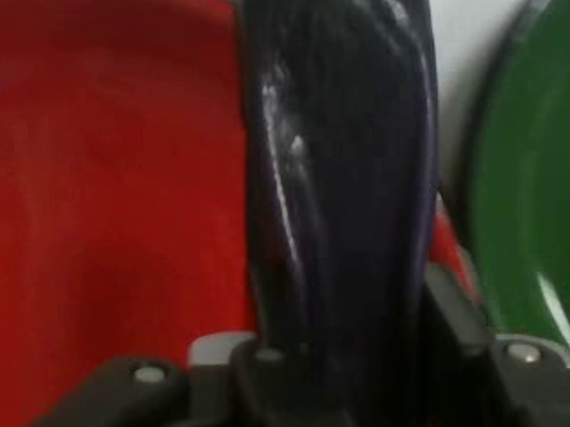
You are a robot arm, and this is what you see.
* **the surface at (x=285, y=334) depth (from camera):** 6 in
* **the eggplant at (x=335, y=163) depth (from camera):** 7 in
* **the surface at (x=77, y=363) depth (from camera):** 13 in
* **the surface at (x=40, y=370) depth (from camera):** 13 in
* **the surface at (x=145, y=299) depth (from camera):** 13 in
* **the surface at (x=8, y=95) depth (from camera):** 13 in
